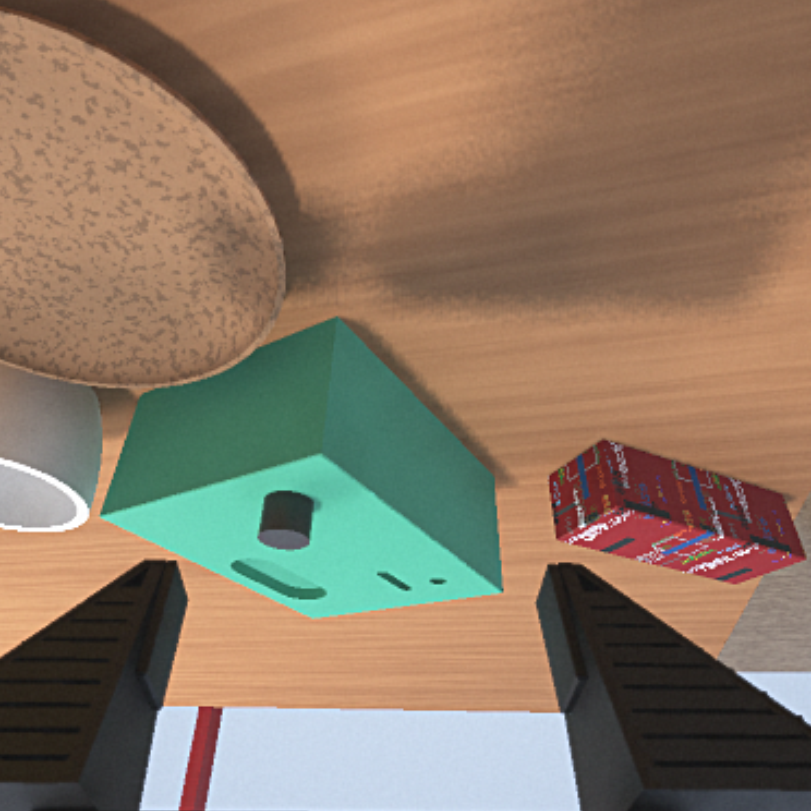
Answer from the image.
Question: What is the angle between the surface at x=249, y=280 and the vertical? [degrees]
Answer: 59°

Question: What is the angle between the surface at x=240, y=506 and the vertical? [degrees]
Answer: 90°

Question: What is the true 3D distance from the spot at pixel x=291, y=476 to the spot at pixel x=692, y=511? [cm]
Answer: 17.4 cm

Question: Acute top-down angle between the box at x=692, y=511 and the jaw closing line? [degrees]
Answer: 23°

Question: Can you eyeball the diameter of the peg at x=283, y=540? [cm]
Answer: 1.6 cm

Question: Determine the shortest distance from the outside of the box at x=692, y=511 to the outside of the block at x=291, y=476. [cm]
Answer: 2.4 cm

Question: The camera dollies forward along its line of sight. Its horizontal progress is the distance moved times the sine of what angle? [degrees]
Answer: 56°

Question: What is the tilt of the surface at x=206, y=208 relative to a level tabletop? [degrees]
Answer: 0°

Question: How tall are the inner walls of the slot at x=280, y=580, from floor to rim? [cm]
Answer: 0.5 cm

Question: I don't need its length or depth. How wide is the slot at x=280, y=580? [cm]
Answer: 2.2 cm

